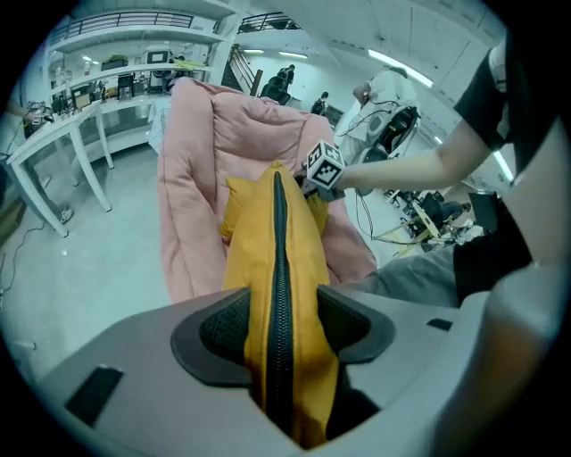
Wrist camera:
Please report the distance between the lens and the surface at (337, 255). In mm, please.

About 471 millimeters from the camera.

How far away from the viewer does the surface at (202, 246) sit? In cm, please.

It's roughly 25.7 centimeters from the lens.

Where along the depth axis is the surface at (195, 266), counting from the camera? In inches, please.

Roughly 9.0 inches from the viewpoint.

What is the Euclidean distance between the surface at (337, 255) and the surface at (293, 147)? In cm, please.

That's roughly 47.4 centimeters.

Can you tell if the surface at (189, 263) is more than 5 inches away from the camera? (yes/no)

yes

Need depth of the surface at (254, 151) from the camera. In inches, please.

I'd estimate 17.8 inches.

